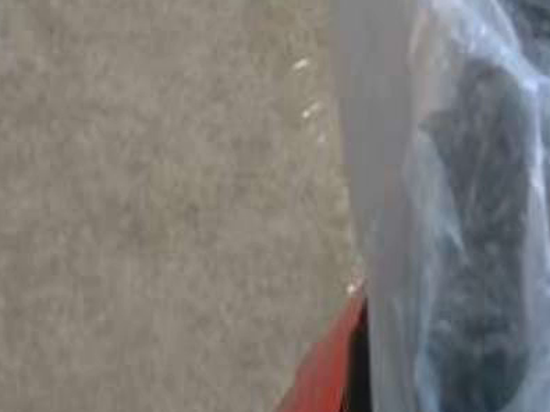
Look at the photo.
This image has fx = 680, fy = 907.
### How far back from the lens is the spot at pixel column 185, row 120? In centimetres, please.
around 61.7 centimetres

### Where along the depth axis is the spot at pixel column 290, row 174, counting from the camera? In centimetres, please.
around 62.9 centimetres

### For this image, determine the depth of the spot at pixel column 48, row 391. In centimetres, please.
around 45.8 centimetres

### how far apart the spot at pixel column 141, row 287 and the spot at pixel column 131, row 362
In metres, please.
around 0.048 metres

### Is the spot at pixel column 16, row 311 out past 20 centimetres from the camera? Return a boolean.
true

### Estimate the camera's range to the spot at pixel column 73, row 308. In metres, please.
around 0.490 metres

